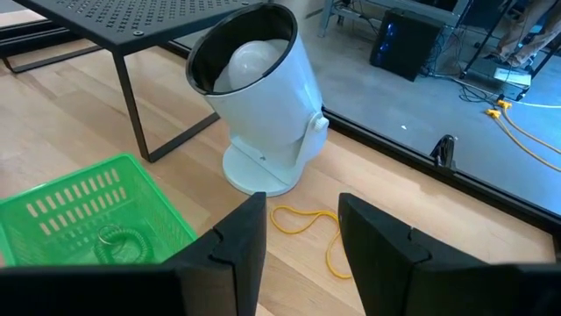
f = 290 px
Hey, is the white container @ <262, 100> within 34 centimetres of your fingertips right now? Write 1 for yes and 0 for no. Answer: 1
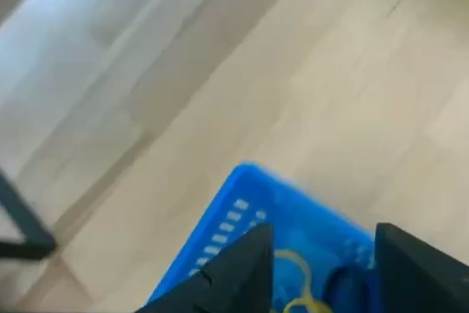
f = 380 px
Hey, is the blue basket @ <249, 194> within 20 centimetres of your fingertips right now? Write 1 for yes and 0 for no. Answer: 1
